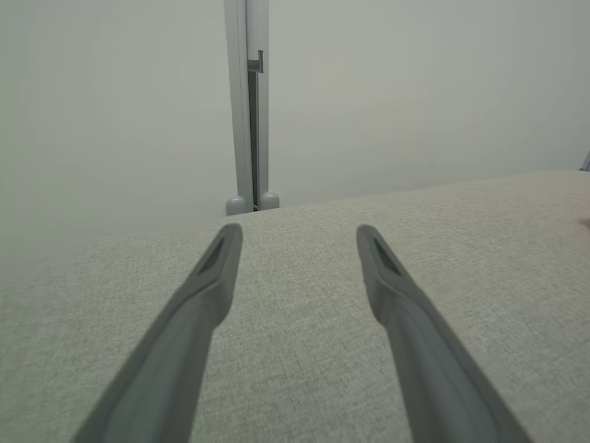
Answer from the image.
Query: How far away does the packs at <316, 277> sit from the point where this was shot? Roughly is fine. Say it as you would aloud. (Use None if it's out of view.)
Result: None
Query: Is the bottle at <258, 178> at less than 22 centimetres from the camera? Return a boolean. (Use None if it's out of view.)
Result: None
